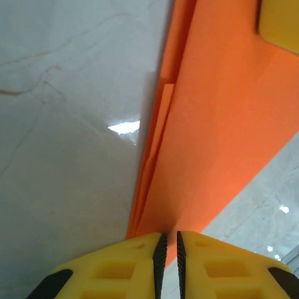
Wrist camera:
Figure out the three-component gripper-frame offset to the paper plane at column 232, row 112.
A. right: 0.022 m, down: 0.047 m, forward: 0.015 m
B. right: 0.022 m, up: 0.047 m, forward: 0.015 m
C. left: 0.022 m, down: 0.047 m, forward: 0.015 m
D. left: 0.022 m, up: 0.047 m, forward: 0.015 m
B
